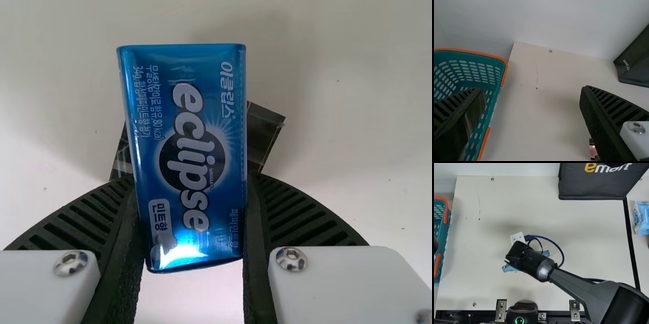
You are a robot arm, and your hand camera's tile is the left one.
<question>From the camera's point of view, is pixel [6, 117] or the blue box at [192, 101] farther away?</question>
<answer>Pixel [6, 117]</answer>
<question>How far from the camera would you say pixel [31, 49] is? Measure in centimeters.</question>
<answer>11.3 cm</answer>
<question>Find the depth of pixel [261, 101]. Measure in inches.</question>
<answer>5.0 in</answer>
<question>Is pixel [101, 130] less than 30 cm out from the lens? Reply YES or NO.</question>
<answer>YES</answer>
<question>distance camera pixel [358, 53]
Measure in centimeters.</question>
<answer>12.0 cm</answer>
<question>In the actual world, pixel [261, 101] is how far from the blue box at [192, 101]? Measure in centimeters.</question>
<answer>5.6 cm</answer>
